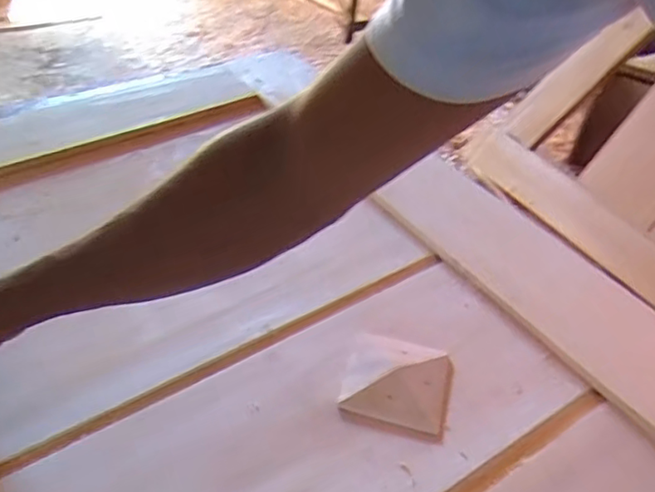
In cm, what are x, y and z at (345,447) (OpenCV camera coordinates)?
(1.5, 16.8, 49.4)

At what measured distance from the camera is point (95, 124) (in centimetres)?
83.6

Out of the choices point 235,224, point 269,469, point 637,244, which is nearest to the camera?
point 235,224

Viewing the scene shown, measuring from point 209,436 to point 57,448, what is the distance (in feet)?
0.413

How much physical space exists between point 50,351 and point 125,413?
0.104m

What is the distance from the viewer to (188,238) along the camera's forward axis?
39.3 cm

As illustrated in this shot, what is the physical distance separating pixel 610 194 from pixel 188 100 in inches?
48.17

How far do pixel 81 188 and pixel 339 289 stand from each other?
1.207 feet

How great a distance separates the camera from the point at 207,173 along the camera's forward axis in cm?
38.7

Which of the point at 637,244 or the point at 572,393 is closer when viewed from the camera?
the point at 572,393

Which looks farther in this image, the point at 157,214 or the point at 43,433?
the point at 43,433

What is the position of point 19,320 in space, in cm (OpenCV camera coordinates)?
(-23.4, 5.6, 43.2)

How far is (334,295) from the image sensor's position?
24.53 inches

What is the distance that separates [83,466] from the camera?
46.5 cm

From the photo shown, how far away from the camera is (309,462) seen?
19.02 inches

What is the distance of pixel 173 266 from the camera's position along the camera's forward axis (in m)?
0.405

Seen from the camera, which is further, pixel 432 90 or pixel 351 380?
pixel 351 380

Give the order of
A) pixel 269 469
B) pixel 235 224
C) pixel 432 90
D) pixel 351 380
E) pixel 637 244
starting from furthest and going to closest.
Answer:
pixel 637 244 > pixel 351 380 > pixel 269 469 > pixel 235 224 > pixel 432 90

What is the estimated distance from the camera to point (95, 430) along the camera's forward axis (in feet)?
1.615

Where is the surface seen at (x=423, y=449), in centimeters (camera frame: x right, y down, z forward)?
(8.0, 17.0, 49.8)

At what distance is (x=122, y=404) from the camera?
1.678 feet

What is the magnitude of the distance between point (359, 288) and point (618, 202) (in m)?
1.266

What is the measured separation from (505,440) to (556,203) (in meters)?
1.315
